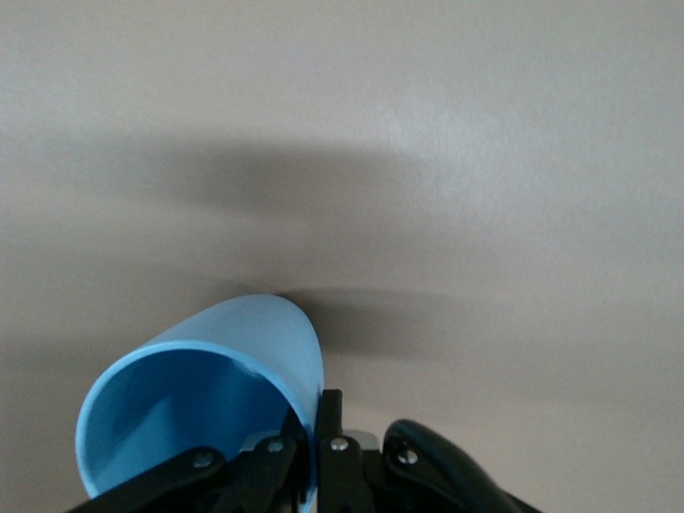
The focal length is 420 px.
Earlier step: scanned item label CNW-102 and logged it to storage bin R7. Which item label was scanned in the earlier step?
The scanned item label was CNW-102.
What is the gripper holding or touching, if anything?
A light blue cup
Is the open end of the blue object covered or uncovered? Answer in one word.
Uncovered
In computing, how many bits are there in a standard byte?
A standard byte has eight bits.
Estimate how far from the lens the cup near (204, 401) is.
0.206m.
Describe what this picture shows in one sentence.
A light blue cup lies on its side against black gripper parts, in front of a plain, pale grey-beige surface with soft shadows.
